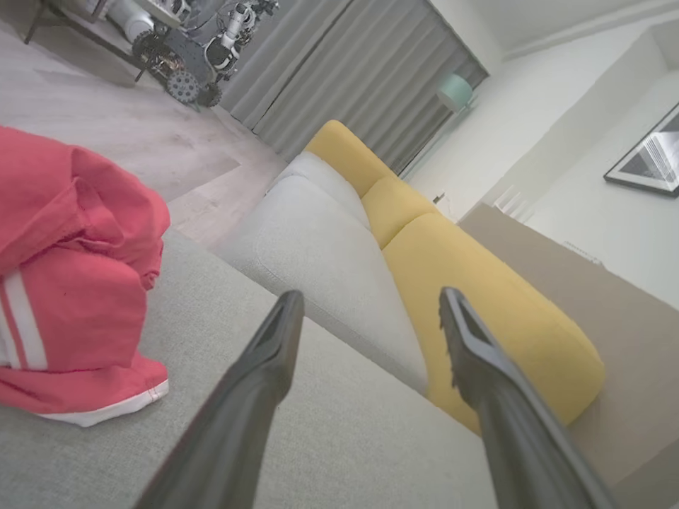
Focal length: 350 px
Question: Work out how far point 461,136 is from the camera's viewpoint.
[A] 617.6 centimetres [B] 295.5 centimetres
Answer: B

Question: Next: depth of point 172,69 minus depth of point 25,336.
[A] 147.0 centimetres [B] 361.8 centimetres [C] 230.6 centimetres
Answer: C

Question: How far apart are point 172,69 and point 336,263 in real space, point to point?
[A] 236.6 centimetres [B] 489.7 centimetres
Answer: A

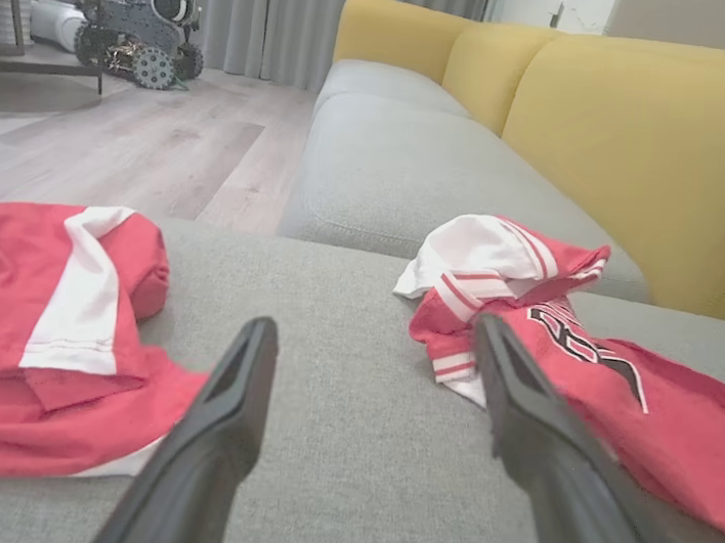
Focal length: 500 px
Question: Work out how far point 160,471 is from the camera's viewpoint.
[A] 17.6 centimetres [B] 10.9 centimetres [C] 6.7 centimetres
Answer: C

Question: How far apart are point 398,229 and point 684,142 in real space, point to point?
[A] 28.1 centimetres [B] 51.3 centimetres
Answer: B

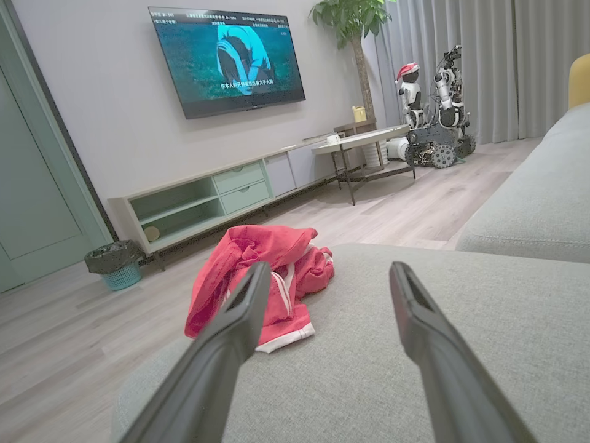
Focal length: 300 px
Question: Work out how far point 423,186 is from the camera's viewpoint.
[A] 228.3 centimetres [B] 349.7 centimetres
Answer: A

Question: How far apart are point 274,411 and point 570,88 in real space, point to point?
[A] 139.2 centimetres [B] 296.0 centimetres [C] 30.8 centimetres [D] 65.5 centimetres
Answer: B

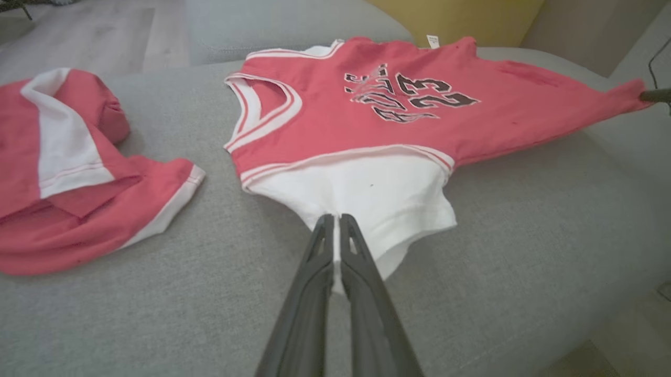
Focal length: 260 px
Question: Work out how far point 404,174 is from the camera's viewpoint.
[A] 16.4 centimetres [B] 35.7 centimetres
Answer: A

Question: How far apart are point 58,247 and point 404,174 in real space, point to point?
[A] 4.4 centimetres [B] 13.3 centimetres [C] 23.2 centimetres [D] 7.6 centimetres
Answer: C

